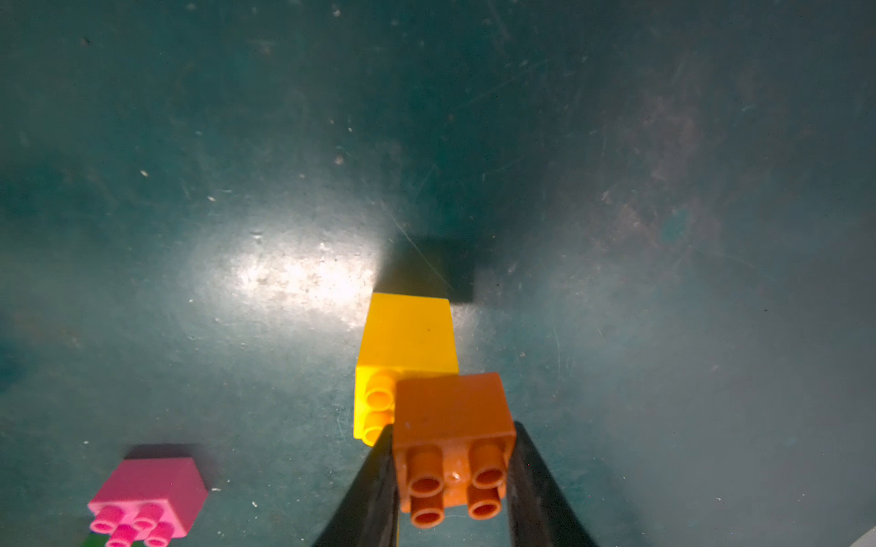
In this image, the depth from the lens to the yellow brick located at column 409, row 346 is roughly 4 inches.
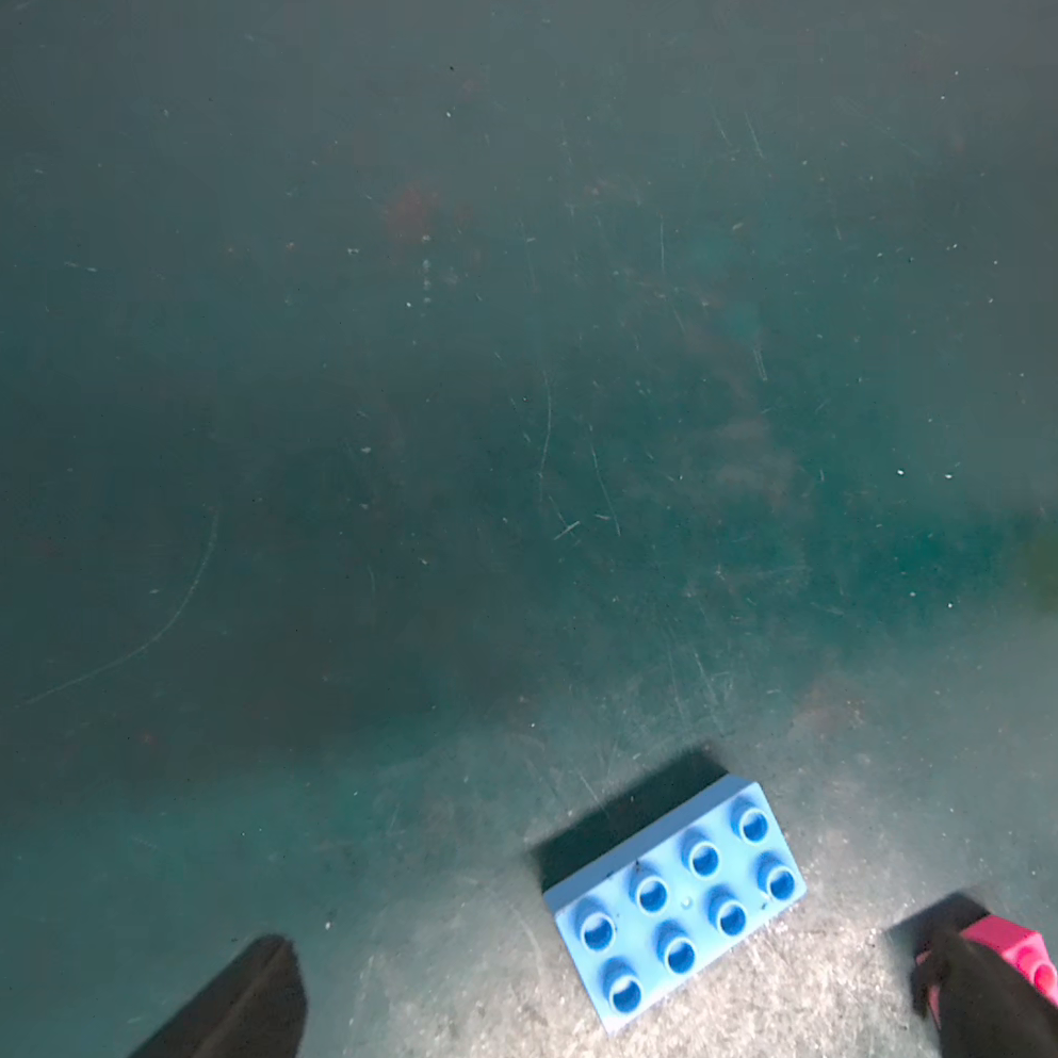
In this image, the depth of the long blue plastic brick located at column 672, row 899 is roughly 7 inches.
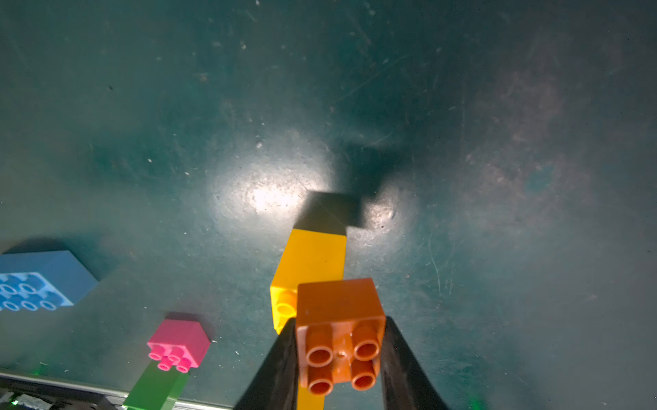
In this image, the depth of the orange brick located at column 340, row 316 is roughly 3 inches.
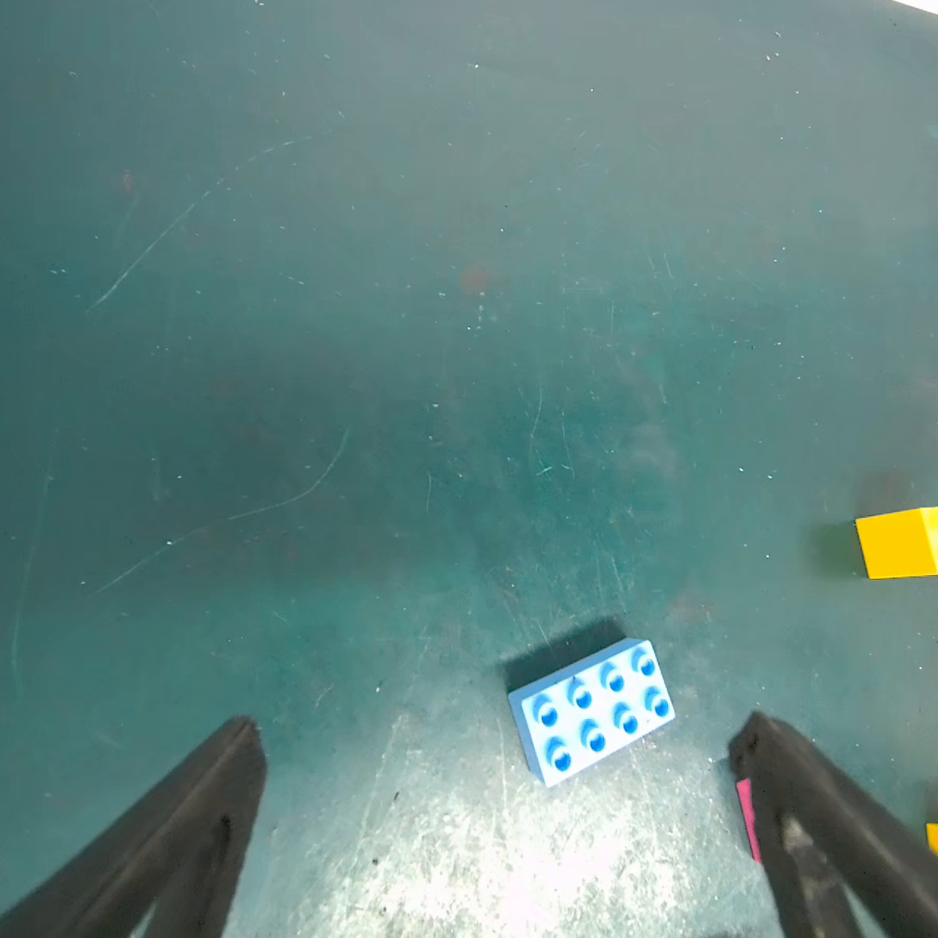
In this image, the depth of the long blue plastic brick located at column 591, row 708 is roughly 8 inches.
